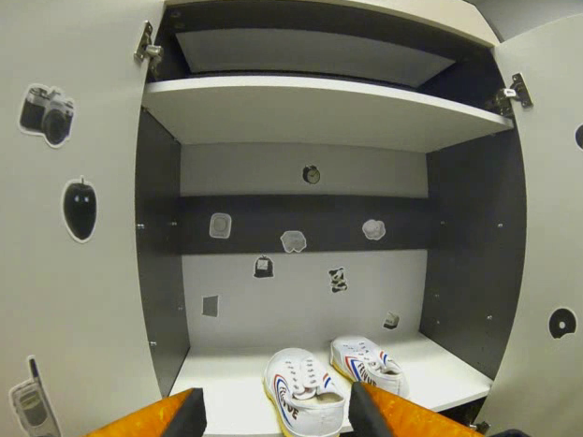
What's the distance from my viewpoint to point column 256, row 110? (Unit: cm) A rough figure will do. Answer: About 37 cm
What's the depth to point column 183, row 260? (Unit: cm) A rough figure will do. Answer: About 55 cm
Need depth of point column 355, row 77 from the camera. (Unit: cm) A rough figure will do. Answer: About 58 cm
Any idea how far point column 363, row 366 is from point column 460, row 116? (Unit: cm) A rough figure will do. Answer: About 42 cm
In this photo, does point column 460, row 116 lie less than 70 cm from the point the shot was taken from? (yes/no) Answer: Yes
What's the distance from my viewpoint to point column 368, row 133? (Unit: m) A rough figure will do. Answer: About 0.48 m
